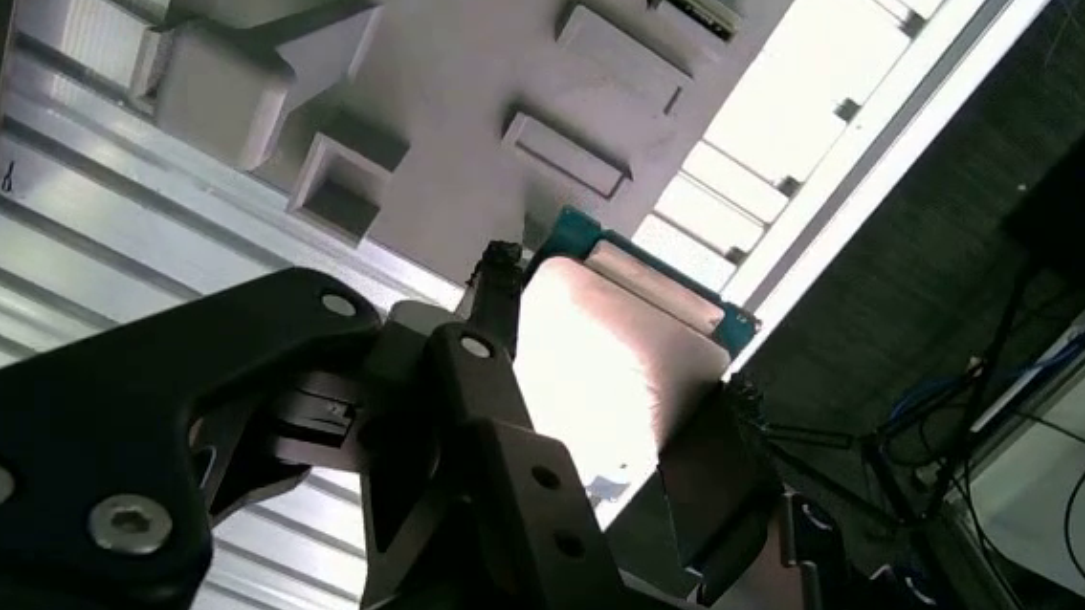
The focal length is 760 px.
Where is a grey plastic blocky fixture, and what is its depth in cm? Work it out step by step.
Location: (332, 192)
Edges: (322, 226), (368, 127)
Span in pixels = sqrt((368 - 322)**2 + (226 - 127)**2) = 109 px
Actual span ~ 4.8 cm
Distance = focal length * actual span / span in pixels = 760 * 4.8 / 109 = 33.5 cm
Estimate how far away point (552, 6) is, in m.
0.305
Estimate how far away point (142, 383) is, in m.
0.077
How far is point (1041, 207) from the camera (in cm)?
116.7
